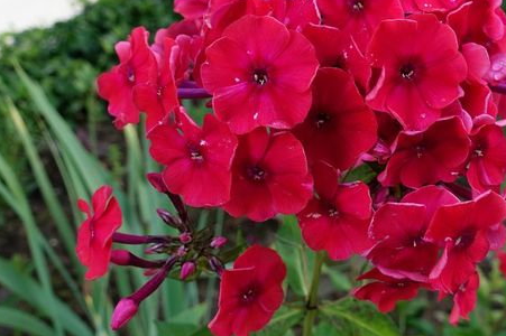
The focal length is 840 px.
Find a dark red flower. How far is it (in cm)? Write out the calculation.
Position in the image: (259, 75)
Opposite edges: (257, 17), (263, 127)
Size in the image = √((263 − 257)² + (127 − 17)²) = 110 px
Actual size ≈ 2.7 cm
Depth = focal length × actual size / size in the image = 840 × 2.7 / 110 = 20.6 cm
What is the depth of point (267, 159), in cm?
21.1
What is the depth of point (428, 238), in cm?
21.2
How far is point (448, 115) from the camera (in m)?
0.212
